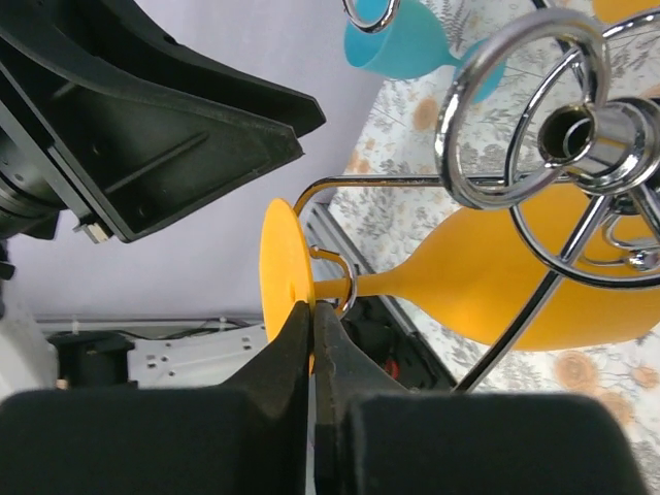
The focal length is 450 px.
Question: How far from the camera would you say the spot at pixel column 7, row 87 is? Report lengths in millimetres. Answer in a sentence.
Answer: The distance from the camera to the spot at pixel column 7, row 87 is 168 mm.

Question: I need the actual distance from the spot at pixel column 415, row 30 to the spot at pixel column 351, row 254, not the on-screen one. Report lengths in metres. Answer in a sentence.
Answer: In the real scene, the spot at pixel column 415, row 30 and the spot at pixel column 351, row 254 are separated by 0.372 m, point to point.

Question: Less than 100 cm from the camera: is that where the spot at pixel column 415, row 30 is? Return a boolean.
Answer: true

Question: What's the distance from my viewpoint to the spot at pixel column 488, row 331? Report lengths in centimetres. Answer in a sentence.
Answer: In this image, the depth of the spot at pixel column 488, row 331 is roughly 18.6 cm.

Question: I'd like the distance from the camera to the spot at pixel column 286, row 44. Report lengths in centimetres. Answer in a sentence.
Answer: From the viewpoint of this photo, the spot at pixel column 286, row 44 is 63.8 cm away.

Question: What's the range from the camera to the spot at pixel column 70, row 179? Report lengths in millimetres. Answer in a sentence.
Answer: The spot at pixel column 70, row 179 is at a depth of 183 mm.

